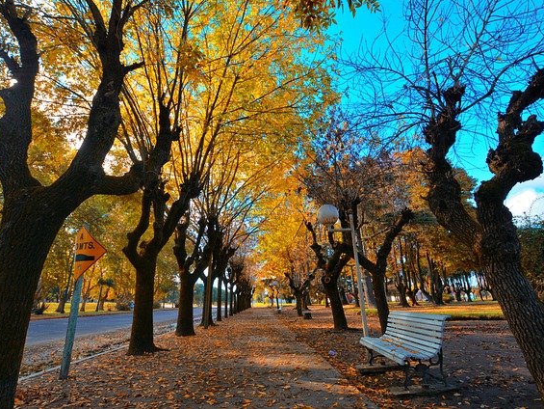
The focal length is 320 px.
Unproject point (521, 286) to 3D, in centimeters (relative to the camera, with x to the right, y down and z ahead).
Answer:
(305, 101, 393)

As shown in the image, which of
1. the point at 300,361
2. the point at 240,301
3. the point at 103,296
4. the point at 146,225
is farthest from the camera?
the point at 103,296

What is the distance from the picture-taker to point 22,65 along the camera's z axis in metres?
4.15

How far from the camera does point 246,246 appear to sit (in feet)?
97.5

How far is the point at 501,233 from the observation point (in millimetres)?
4084

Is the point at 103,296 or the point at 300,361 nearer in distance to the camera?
the point at 300,361

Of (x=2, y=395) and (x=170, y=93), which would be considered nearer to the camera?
(x=2, y=395)

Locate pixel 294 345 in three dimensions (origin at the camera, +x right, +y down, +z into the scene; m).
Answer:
(0.63, 4.07, 9.16)

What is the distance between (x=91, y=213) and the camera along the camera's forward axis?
20098mm

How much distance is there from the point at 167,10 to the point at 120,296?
5085 centimetres

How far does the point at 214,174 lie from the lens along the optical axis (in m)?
14.3

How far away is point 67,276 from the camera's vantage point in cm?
3000

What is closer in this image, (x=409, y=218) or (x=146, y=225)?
(x=146, y=225)

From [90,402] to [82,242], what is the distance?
300 centimetres

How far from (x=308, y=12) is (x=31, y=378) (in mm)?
7440

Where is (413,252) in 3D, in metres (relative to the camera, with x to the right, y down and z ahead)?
(14.29, 4.82, 32.29)

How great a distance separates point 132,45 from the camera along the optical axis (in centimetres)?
793

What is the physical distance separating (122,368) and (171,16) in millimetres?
6676

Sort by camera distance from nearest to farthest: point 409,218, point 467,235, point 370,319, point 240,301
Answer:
point 467,235 → point 409,218 → point 370,319 → point 240,301

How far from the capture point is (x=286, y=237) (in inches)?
865

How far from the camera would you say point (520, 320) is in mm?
3844

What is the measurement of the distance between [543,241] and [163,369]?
12.6m

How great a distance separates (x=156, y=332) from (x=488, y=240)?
14.8m
